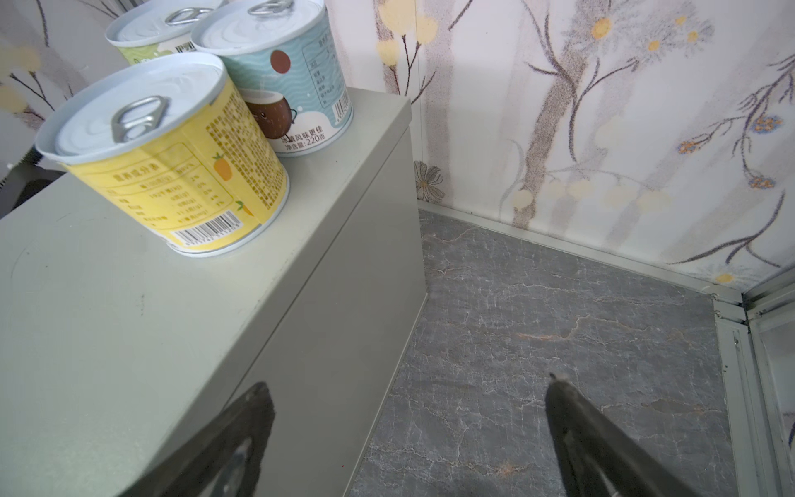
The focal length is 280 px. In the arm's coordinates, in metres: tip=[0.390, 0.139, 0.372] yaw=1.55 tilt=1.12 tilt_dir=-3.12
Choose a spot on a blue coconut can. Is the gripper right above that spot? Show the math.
Blue coconut can: at (271, 40)
Going straight down, the gripper lands at: (434, 451)
Gap right in the image ≈ -0.060 m
Gap up in the image ≈ 0.142 m
Image right, in the arm's axes = (cos(yaw), sin(yaw)) = (cos(1.55), sin(1.55)) = (0.021, 1.000)
Image up, in the arm's axes = (-sin(yaw), cos(yaw)) = (-1.000, 0.021)
Move = gap right × image right + gap up × image up = -0.060 × (0.021, 1.000) + 0.142 × (-1.000, 0.021) = (-0.143, -0.057) m
Target = tip + move = (0.390, 0.139) + (-0.143, -0.057) = (0.247, 0.082) m
Distance to move = √((-0.143)² + (-0.057)²) = 0.154 m
Lined up (within 0.02 m)? 0.154 ≥ 0.02, so no
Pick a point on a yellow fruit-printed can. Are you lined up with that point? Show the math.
Yellow fruit-printed can: at (158, 137)
Going straight down, the gripper lands at: (434, 451)
Gap right in the image ≈ -0.085 m
Gap up in the image ≈ 0.074 m
Image right, in the arm's axes = (cos(yaw), sin(yaw)) = (cos(1.55), sin(1.55)) = (0.021, 1.000)
Image up, in the arm's axes = (-sin(yaw), cos(yaw)) = (-1.000, 0.021)
Move = gap right × image right + gap up × image up = -0.085 × (0.021, 1.000) + 0.074 × (-1.000, 0.021) = (-0.076, -0.083) m
Target = tip + move = (0.390, 0.139) + (-0.076, -0.083) = (0.314, 0.056) m
Distance to move = √((-0.076)² + (-0.083)²) = 0.113 m
Lined up (within 0.02 m)? 0.113 ≥ 0.02, so no
